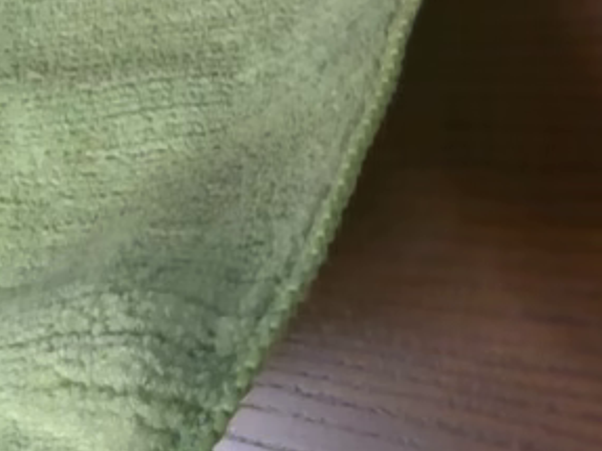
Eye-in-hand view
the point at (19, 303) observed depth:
0.180 metres
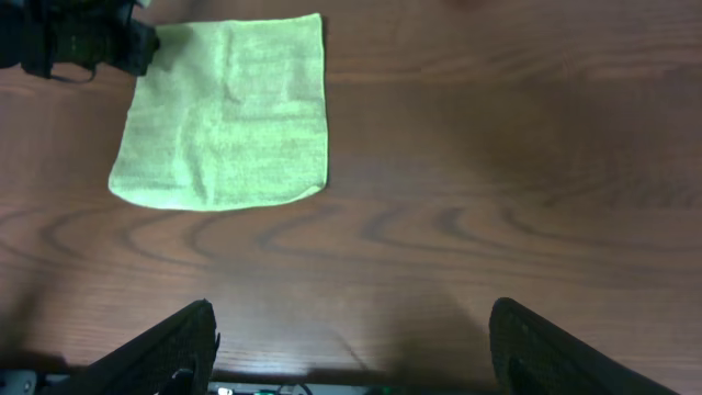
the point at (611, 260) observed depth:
0.412 metres
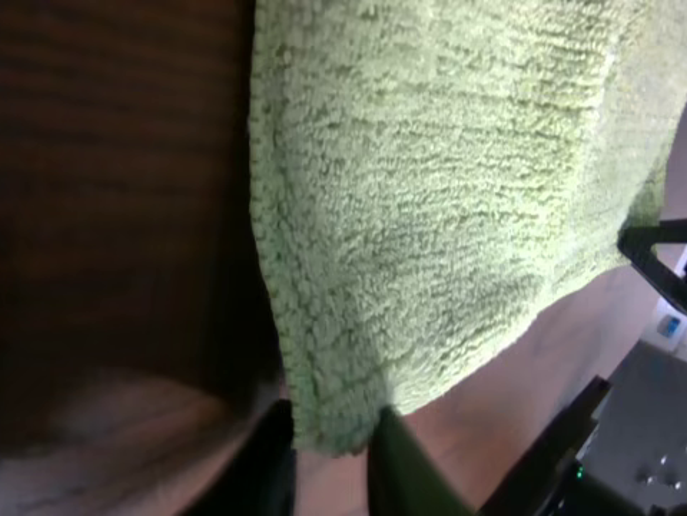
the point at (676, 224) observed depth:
0.270 metres
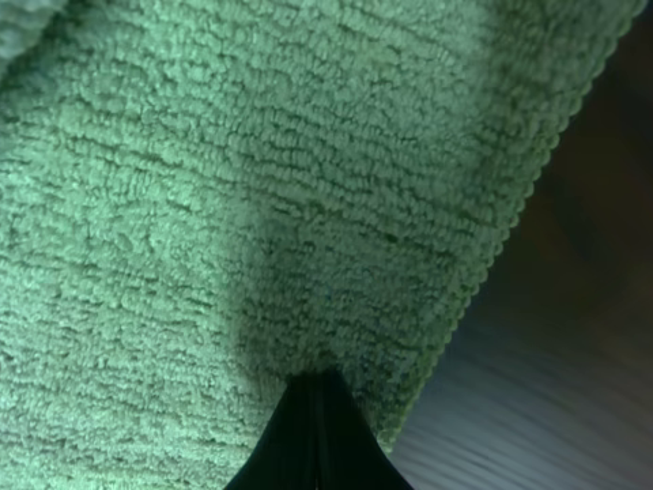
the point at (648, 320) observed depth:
0.096 metres
